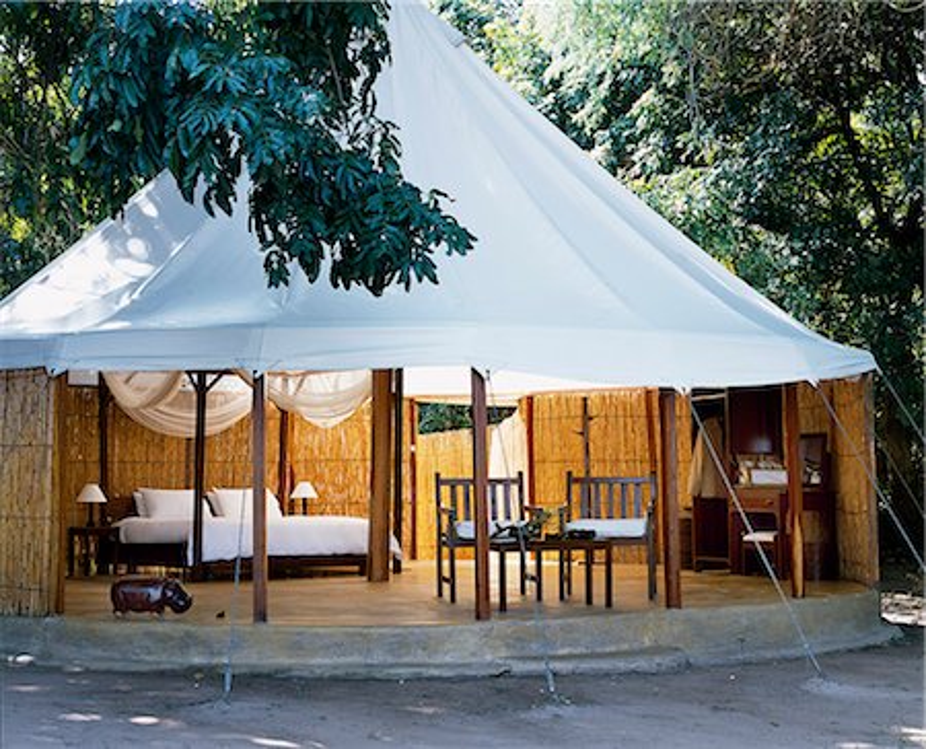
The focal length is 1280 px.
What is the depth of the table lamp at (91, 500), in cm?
995.3
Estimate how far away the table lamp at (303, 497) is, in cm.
1082.8
